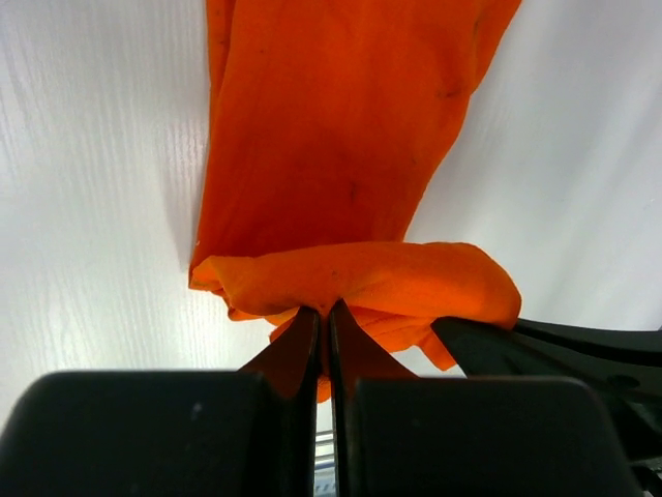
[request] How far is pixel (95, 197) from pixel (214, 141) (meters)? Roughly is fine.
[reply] 0.07
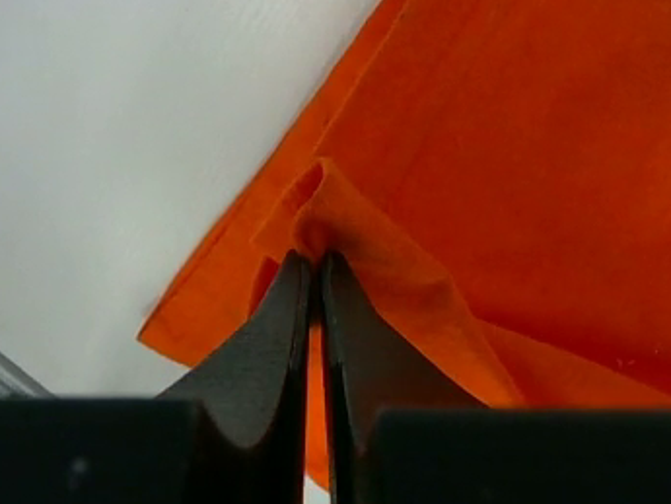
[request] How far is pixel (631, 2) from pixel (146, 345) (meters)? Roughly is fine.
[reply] 0.25
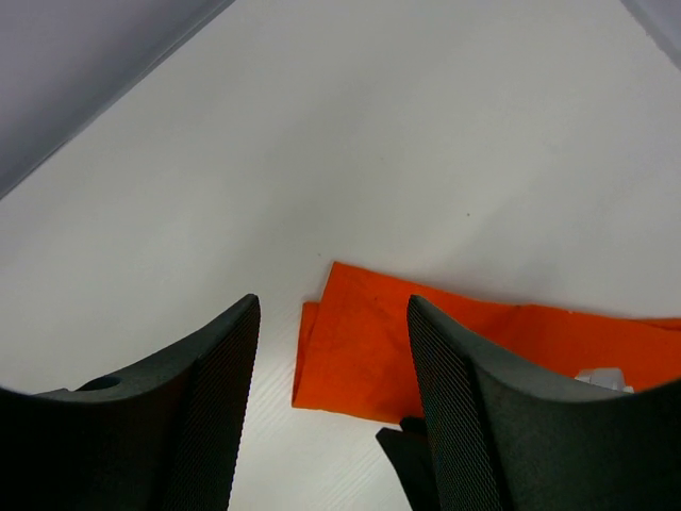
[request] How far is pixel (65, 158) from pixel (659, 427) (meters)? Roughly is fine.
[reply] 0.46
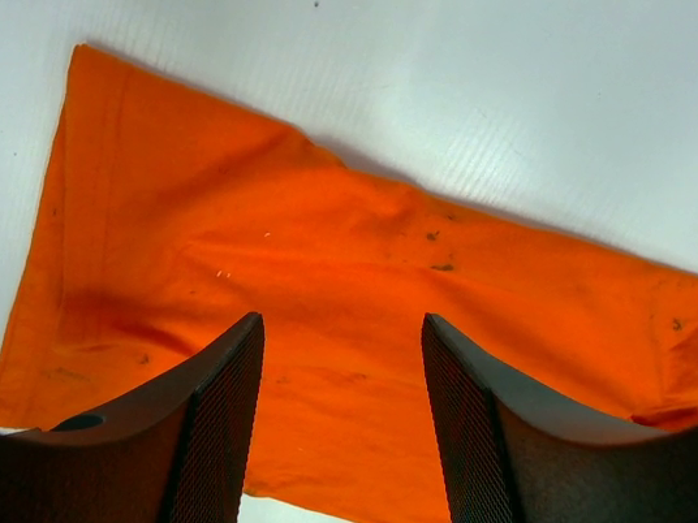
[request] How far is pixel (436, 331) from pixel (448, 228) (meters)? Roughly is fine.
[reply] 0.16
